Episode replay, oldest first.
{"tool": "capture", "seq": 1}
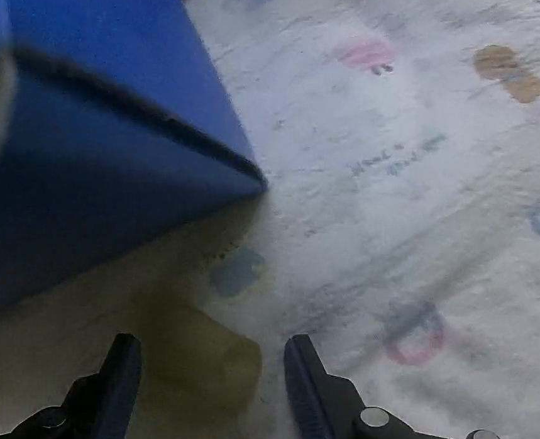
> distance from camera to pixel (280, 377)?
~111 millimeters
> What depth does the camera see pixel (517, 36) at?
~113 millimeters
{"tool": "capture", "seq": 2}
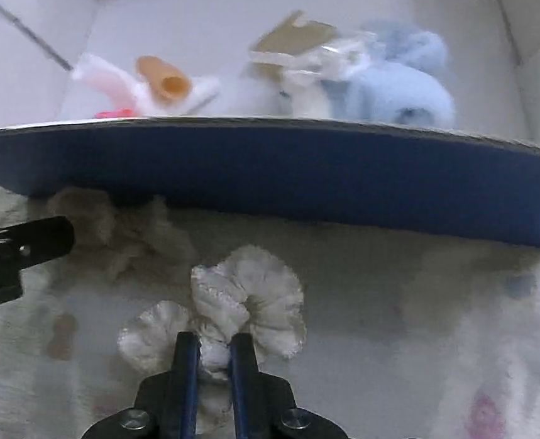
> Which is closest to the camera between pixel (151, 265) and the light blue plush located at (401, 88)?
the light blue plush located at (401, 88)
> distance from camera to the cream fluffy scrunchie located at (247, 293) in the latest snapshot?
~129 millimeters
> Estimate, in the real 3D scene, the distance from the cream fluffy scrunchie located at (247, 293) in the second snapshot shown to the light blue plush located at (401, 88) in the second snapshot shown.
~104 millimeters
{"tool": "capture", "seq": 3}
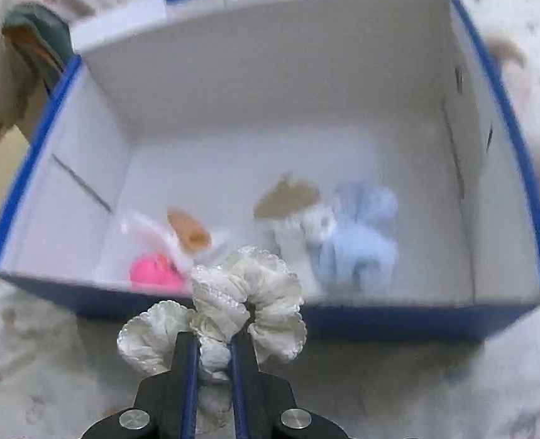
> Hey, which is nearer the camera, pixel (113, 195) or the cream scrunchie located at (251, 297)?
the cream scrunchie located at (251, 297)
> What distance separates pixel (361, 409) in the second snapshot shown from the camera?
~150 millimeters
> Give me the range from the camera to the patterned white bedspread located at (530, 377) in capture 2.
~139 millimeters
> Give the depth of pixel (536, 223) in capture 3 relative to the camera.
~145 millimeters
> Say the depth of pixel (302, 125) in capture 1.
~126 millimeters
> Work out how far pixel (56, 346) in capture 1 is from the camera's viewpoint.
~129 millimeters
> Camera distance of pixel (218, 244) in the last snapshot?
~308 millimeters
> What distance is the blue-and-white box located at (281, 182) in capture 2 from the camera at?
~131 millimeters
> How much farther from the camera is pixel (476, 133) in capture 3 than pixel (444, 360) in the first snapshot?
139 millimeters
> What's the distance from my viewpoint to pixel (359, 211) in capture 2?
~156 millimeters
